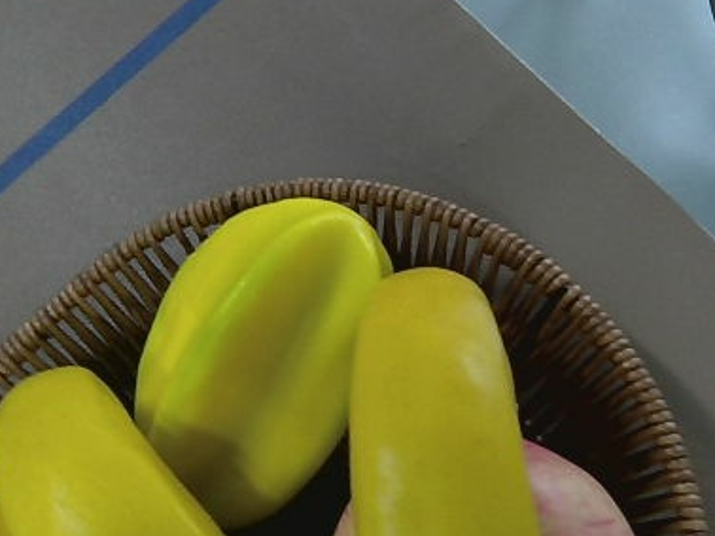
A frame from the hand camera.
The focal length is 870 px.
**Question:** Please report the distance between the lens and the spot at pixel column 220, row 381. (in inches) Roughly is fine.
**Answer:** About 9 in from the camera.

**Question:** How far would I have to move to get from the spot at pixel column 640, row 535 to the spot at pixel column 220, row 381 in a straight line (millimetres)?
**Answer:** Around 127 mm.

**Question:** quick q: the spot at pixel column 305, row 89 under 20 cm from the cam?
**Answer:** no

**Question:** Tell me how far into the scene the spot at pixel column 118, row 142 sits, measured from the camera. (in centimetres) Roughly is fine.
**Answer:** 35 cm.

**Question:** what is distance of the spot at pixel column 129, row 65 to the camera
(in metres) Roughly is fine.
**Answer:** 0.36 m or so.

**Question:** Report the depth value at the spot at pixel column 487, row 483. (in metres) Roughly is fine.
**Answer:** 0.17 m, roughly.

